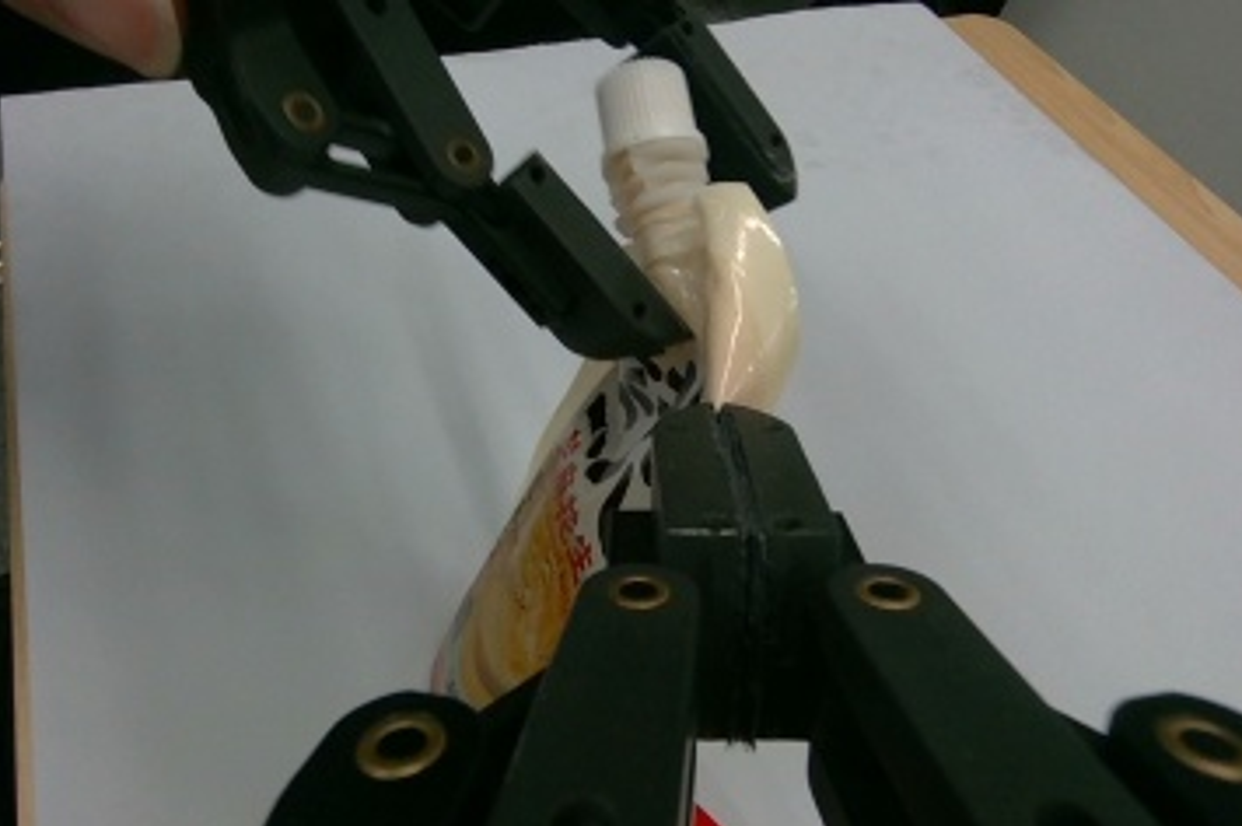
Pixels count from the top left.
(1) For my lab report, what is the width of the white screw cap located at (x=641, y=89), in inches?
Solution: The white screw cap located at (x=641, y=89): about 0.6in.
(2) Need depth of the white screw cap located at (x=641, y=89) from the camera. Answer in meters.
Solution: Close to 0.117m.
